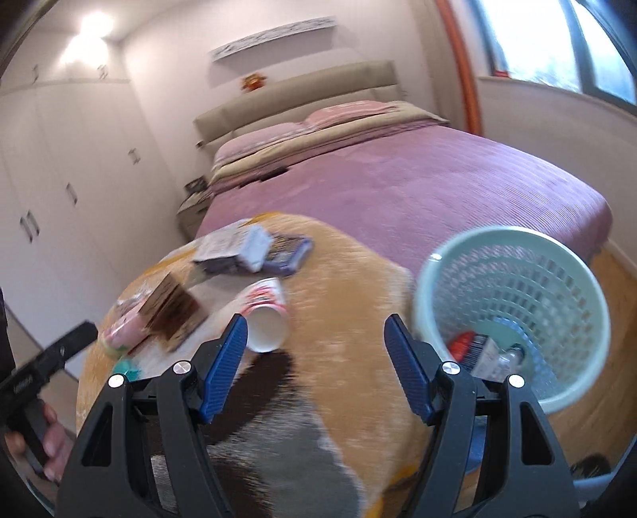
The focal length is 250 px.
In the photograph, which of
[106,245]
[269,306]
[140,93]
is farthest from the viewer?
[140,93]

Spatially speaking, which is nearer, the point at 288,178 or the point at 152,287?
the point at 152,287

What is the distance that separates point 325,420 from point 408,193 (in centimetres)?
75.7

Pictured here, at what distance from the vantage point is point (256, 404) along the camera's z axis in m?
0.187

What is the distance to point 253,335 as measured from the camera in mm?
224

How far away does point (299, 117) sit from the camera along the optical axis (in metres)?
1.794

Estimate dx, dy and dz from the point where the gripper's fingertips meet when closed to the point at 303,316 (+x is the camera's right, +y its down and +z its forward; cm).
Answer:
(-1.6, 2.4, 12.2)

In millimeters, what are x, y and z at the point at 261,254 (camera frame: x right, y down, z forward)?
(-72, -6, 309)

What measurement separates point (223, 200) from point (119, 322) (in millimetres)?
1191

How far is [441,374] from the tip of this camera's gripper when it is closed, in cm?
7.3

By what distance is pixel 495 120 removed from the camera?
1387 millimetres

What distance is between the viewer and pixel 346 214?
77.4cm

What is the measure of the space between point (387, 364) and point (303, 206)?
79.6 centimetres

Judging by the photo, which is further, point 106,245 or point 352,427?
point 106,245

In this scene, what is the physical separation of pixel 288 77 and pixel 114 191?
1.721 meters

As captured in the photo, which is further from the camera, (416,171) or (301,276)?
(416,171)

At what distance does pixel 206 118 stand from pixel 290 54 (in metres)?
0.954

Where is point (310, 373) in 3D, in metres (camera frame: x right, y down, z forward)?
(-0.006, 0.100, 0.199)

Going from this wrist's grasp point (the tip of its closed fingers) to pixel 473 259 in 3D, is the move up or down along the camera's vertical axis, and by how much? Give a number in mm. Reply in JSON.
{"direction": "up", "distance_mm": 35}

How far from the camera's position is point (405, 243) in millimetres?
581

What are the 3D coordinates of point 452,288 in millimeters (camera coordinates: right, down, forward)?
(189, 43, 307)

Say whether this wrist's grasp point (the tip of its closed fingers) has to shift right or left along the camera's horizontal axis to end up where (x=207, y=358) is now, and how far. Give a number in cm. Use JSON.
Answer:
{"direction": "left", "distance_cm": 4.3}

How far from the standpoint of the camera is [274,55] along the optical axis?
63.54 inches

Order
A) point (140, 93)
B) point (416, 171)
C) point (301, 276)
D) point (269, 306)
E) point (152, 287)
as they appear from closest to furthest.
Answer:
point (269, 306) < point (301, 276) < point (152, 287) < point (416, 171) < point (140, 93)

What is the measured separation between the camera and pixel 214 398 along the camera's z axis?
0.229ft

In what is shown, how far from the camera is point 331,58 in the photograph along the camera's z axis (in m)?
1.706

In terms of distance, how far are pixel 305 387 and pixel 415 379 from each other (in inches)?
5.53
